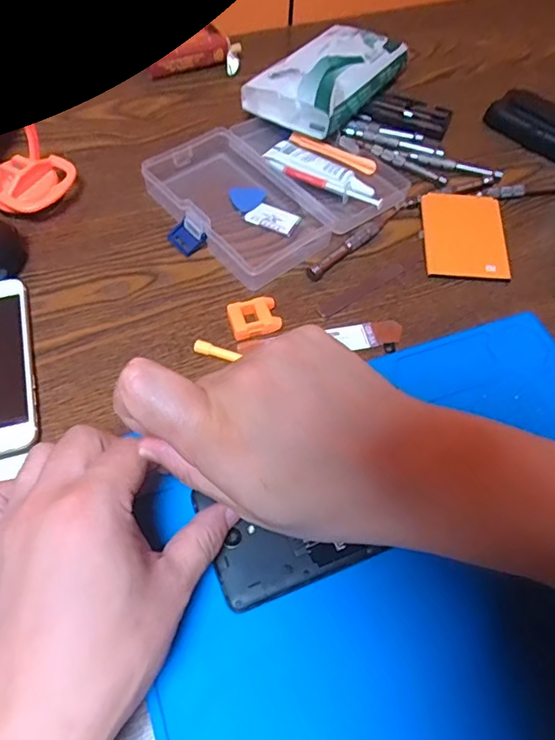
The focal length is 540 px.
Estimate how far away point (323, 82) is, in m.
0.487
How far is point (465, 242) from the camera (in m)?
0.432
